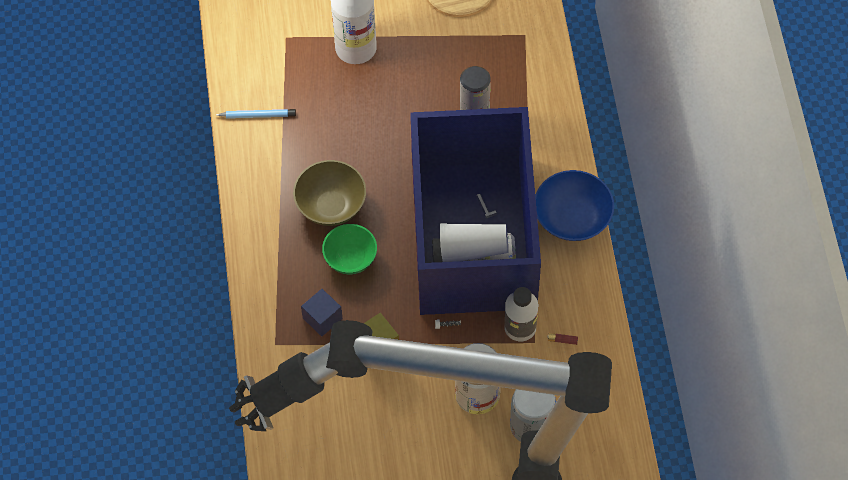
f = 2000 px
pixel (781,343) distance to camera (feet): 10
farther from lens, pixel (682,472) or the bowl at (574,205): pixel (682,472)
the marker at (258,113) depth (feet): 12
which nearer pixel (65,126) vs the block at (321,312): block at (321,312)
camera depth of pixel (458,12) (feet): 12
